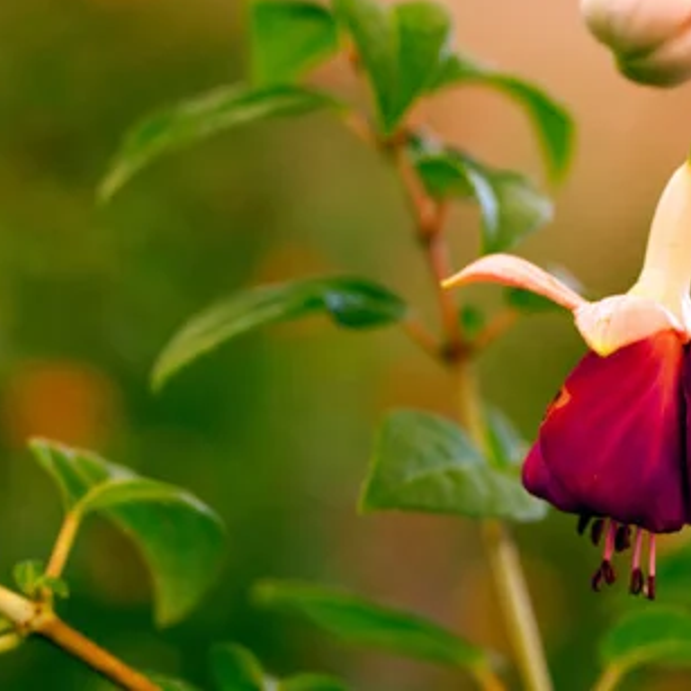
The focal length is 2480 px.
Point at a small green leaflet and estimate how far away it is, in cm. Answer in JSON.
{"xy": [273, 311], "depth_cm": 37.9}
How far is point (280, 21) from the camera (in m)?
0.434
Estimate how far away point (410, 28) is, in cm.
39.0
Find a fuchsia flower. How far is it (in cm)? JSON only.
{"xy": [644, 383], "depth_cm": 29.4}
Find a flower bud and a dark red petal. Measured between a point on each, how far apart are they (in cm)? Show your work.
Flower bud: pixel (658, 10), depth ≈ 30.5 cm
Dark red petal: pixel (629, 437), depth ≈ 29.2 cm
Difference across the image ≈ 5.2 cm
Depth difference = 30.5 - 29.2 = 1.3 cm
Distance = sqrt(difference across the image^2 + depth difference^2) = sqrt(5.2^2 + 1.3^2) = 5.4 cm
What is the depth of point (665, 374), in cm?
29.6
